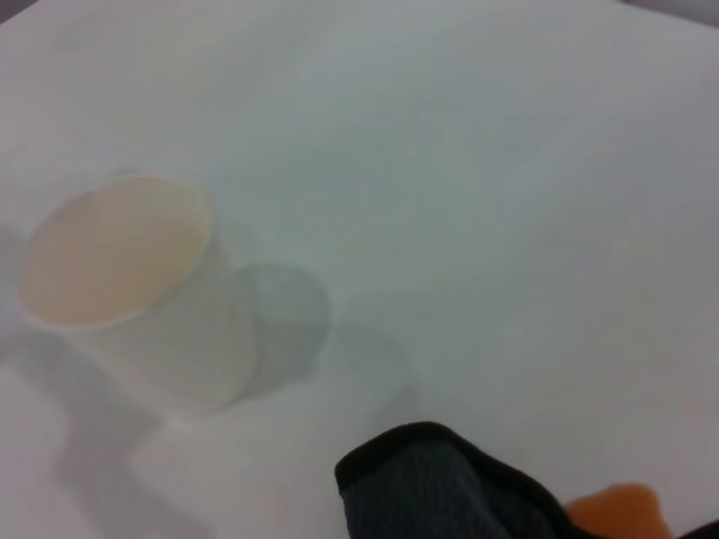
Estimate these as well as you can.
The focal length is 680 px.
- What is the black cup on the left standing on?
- The cup is white, not black; it's on a pale surface.
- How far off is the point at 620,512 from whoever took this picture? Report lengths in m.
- 0.232 m.
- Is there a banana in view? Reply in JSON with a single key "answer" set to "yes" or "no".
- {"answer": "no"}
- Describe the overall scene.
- A plain white cup stands on a pale, mostly empty surface, toward the left of the view. Soft shadows fall around it, and the image is somewhat blurry. Dark gripper parts and something orange show at the bottom edge.
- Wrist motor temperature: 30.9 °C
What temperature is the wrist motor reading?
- 30.9 °C
